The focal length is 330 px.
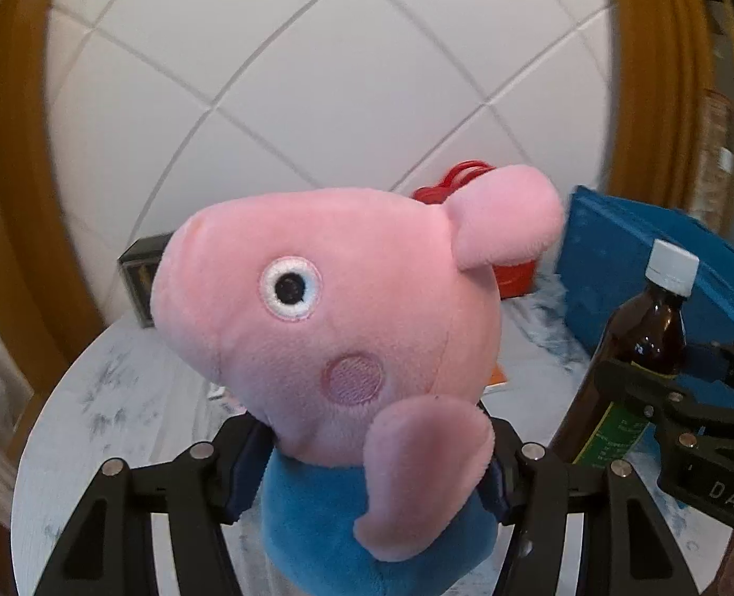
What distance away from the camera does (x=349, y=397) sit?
0.240ft

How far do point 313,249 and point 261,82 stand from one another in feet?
2.076

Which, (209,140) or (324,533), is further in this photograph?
(209,140)

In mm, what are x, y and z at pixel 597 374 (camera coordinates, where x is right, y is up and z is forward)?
(112, -37, 125)

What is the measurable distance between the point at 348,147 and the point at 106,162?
0.553m

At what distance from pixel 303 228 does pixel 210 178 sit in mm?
650

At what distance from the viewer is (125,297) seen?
67.5 centimetres

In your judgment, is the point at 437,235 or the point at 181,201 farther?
the point at 181,201

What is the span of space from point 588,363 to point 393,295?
60.4 cm

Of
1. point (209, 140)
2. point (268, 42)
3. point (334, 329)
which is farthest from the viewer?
point (209, 140)

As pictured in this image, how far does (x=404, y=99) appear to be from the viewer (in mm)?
583

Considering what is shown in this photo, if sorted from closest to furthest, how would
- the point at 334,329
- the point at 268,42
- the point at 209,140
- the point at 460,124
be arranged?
the point at 334,329
the point at 268,42
the point at 209,140
the point at 460,124

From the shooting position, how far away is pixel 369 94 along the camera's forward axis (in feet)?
1.860

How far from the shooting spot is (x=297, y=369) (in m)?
0.072

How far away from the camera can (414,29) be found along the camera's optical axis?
1.627ft

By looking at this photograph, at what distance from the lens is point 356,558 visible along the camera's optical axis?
74 millimetres

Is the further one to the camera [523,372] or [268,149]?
[268,149]

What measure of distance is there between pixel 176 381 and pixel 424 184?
0.656 metres

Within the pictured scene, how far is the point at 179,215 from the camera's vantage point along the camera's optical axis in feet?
2.018

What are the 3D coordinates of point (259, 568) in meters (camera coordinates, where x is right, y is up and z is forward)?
(-0.124, -0.313, 0.262)

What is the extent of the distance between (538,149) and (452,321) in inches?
33.13

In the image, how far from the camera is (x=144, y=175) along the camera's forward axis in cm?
54.5

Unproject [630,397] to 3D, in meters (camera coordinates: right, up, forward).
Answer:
(0.120, -0.044, 0.105)
